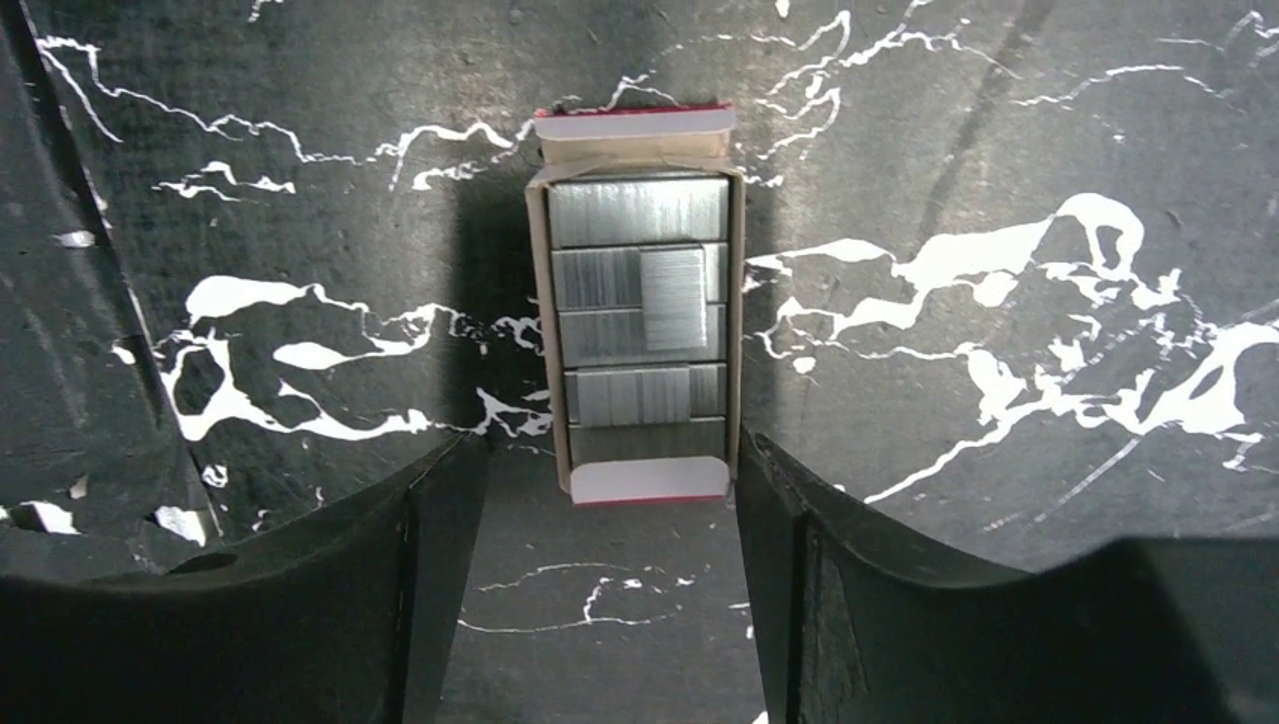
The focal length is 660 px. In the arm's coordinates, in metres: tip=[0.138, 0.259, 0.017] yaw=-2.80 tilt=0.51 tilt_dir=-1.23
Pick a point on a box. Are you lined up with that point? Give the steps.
Box: pixel (614, 142)
Going straight down, the gripper lands at: (606, 446)
Error right in the picture ≈ 0.003 m
Error up in the picture ≈ 0.066 m
Picture right, in the arm's axes = (cos(yaw), sin(yaw)) = (cos(-2.80), sin(-2.80)) = (-0.942, -0.335)
Picture up, in the arm's axes = (-sin(yaw), cos(yaw)) = (0.335, -0.942)
Move = error right × picture right + error up × picture up = 0.003 × (-0.942, -0.335) + 0.066 × (0.335, -0.942) = (0.019, -0.063) m
New position = tip + move = (0.138, 0.259) + (0.019, -0.063) = (0.157, 0.196) m
Distance to move = √(0.019² + (-0.063)²) = 0.066 m
Lined up (within 0.02 m)? 0.066 ≥ 0.02, so no
